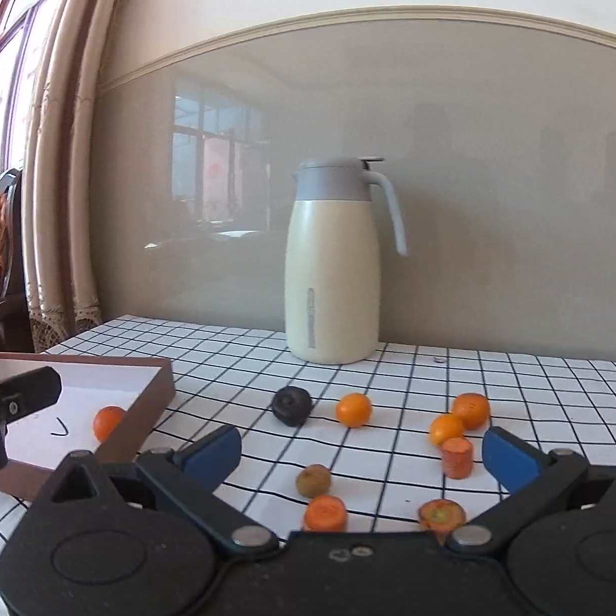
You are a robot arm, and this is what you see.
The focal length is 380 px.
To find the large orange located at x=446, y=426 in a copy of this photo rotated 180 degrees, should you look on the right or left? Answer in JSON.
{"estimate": "left"}

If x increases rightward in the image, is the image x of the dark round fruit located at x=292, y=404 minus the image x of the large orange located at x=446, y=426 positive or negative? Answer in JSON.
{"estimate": "negative"}

